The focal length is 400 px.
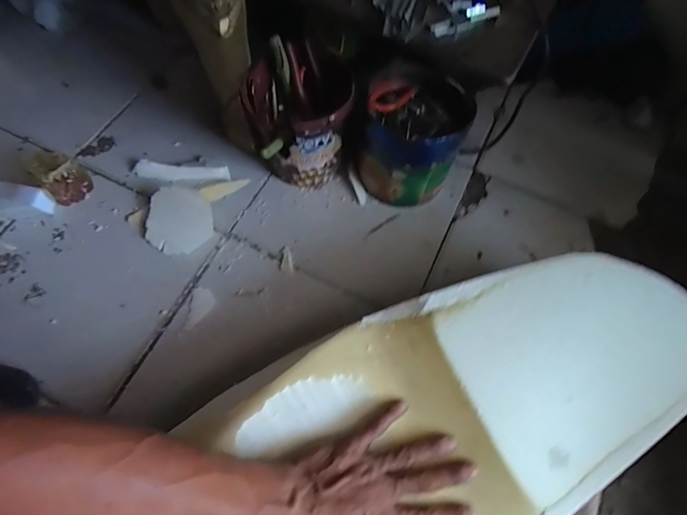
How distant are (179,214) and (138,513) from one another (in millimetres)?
419

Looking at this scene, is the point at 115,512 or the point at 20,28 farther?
the point at 20,28

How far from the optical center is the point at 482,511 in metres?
0.37

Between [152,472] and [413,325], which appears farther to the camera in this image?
[413,325]

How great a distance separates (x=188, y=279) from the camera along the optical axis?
1.867 feet

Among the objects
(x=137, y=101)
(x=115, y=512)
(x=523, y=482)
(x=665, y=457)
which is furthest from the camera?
(x=137, y=101)

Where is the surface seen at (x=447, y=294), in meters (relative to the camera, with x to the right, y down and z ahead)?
(0.118, 0.042, 0.454)

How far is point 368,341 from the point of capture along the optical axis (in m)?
0.45

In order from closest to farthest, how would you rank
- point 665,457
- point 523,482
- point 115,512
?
point 115,512, point 523,482, point 665,457

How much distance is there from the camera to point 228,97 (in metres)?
0.60

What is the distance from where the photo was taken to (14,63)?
69.0cm

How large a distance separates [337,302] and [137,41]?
57.5 cm

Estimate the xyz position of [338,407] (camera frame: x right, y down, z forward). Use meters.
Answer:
(-0.005, 0.155, 0.411)

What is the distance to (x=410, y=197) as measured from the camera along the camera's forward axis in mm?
616

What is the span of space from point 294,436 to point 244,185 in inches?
15.66

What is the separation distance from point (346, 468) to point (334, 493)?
25 mm

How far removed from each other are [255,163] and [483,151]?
1.272 feet

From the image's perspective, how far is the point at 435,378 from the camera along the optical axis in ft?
1.35

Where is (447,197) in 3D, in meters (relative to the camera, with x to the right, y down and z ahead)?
(0.170, -0.099, 0.654)

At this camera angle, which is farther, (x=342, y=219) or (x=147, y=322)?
(x=342, y=219)

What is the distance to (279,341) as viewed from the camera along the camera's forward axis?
548mm

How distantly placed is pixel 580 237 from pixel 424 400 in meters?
0.41

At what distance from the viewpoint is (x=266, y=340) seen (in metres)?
0.55
